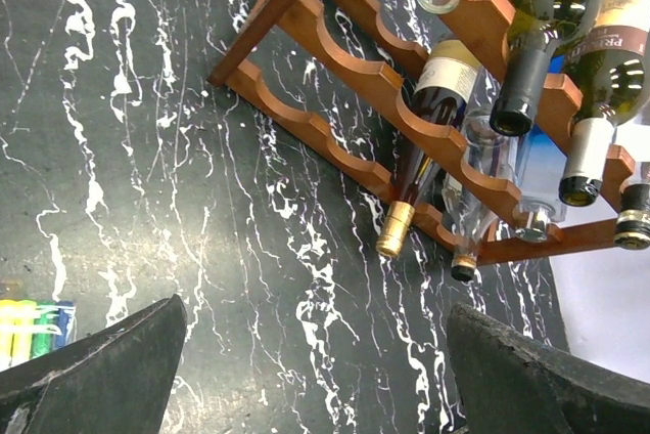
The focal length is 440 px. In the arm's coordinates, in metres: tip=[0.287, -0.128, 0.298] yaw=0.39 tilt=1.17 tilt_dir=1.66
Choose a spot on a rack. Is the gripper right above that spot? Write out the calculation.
Rack: at (370, 77)
Going straight down, the gripper lands at: (122, 324)
Offset right in the image ≈ 0.154 m
Offset up in the image ≈ 0.212 m
Image right, in the arm's axes = (cos(yaw), sin(yaw)) = (cos(0.39), sin(0.39)) = (0.925, 0.380)
Image up, in the arm's axes = (-sin(yaw), cos(yaw)) = (-0.380, 0.925)
Move = offset right × image right + offset up × image up = 0.154 × (0.925, 0.380) + 0.212 × (-0.380, 0.925) = (0.062, 0.255) m
Target = tip + move = (0.287, -0.128) + (0.062, 0.255) = (0.349, 0.127) m
Distance to move = √(0.062² + 0.255²) = 0.262 m
Lined up (within 0.02 m)? 0.262 ≥ 0.02, so no
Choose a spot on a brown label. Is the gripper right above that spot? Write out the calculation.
Brown label: at (608, 36)
Going straight down, the gripper lands at: (122, 324)
Offset right in the image ≈ 0.293 m
Offset up in the image ≈ 0.231 m
Image right, in the arm's axes = (cos(yaw), sin(yaw)) = (cos(0.39), sin(0.39)) = (0.925, 0.380)
Image up, in the arm's axes = (-sin(yaw), cos(yaw)) = (-0.380, 0.925)
Move = offset right × image right + offset up × image up = 0.293 × (0.925, 0.380) + 0.231 × (-0.380, 0.925) = (0.183, 0.325) m
Target = tip + move = (0.287, -0.128) + (0.183, 0.325) = (0.470, 0.197) m
Distance to move = √(0.183² + 0.325²) = 0.373 m
Lined up (within 0.02 m)? 0.373 ≥ 0.02, so no
